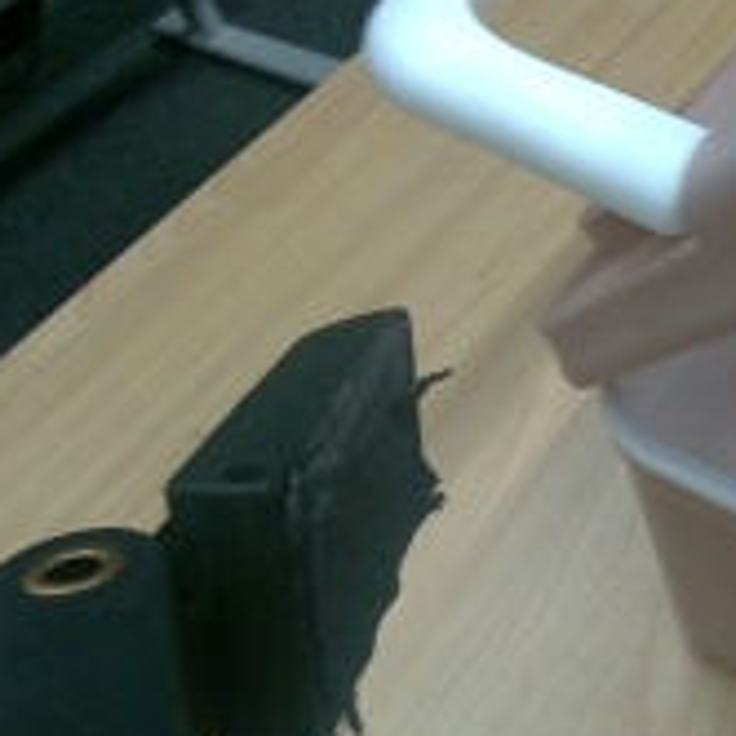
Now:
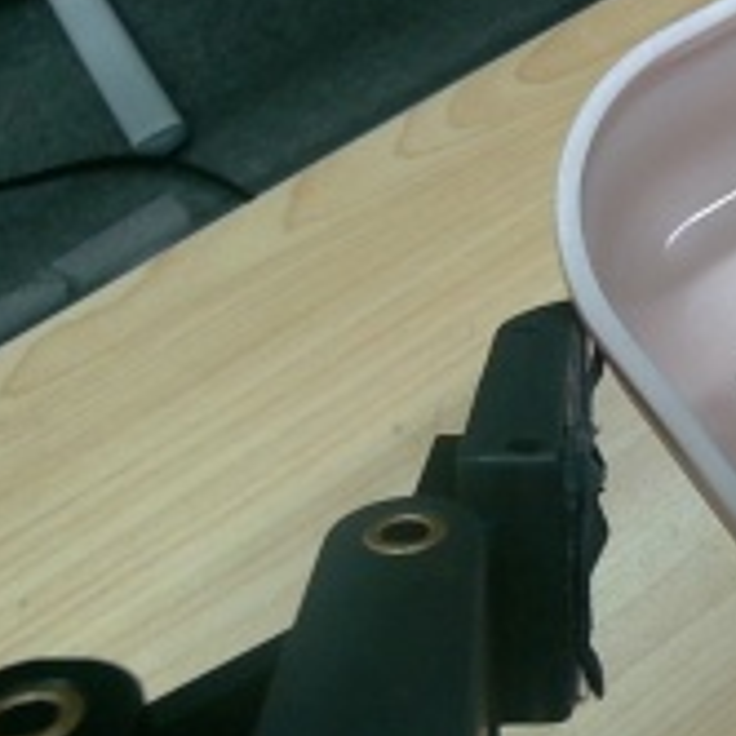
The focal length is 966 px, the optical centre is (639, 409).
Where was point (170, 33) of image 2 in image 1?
out of view
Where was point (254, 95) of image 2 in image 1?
hidden
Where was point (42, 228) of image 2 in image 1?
out of view
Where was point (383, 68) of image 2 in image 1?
hidden
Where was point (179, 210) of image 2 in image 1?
hidden
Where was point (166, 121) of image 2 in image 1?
out of view
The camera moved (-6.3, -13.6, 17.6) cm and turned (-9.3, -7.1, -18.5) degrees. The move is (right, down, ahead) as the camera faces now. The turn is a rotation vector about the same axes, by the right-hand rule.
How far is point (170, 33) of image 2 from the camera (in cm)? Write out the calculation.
Match in image 1: out of view, so can't triangulate
Depth by eye: about 133.2 cm
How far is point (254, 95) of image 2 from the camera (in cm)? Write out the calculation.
Match in image 1: hidden, so can't triangulate
Depth by eye: about 126.3 cm
